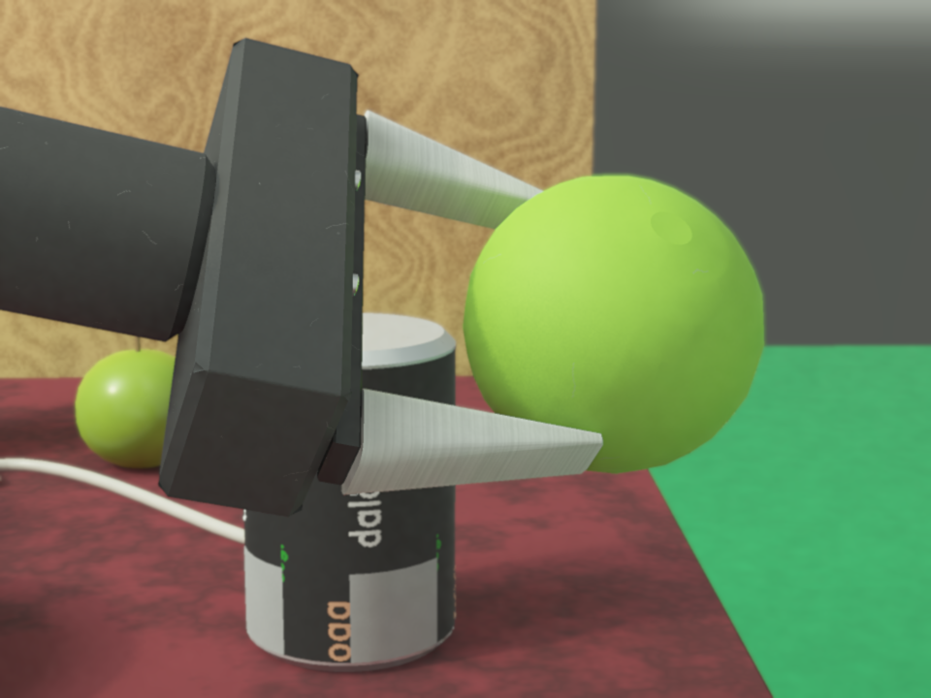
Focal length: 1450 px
Which is nearer to the camera, would you say: the spot at <251, 515> or the spot at <623, 289>?
(a) the spot at <623, 289>
(b) the spot at <251, 515>
(a)
Work out how far the spot at <599, 480> is from the camera's viewpoint.
(a) 69.9 cm
(b) 146.2 cm
(a)
The spot at <241, 567> is how far from the camera?
(a) 58.2 cm
(b) 119.2 cm
(c) 243.9 cm
(d) 499.0 cm
(a)
The spot at <319, 575> is how far from the camera?
(a) 160.6 cm
(b) 47.7 cm
(c) 87.5 cm
(d) 294.7 cm
(b)
Give me the depth of the spot at <397, 225>.
(a) 180.9 cm
(b) 103.0 cm
(b)
how far away is the spot at <689, 220> from the camera in this shot
(a) 15.6 cm
(b) 72.8 cm
(c) 33.7 cm
(c)
The spot at <623, 289> is how far from the spot at <689, 220>?
(a) 2.9 cm
(b) 1.6 cm
(c) 0.5 cm
(d) 0.9 cm
(a)
